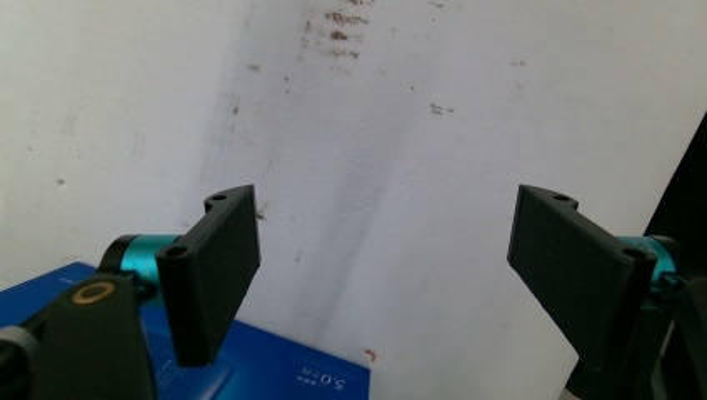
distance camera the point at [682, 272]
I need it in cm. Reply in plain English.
The depth of the point at [682, 272] is 7.0 cm.

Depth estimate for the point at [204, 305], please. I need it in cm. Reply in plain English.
From the lens, the point at [204, 305] is about 7.0 cm away.

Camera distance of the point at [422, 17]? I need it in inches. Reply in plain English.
The point at [422, 17] lies at roughly 9.2 in from the camera.

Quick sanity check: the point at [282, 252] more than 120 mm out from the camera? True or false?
true

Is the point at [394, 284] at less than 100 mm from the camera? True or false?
false

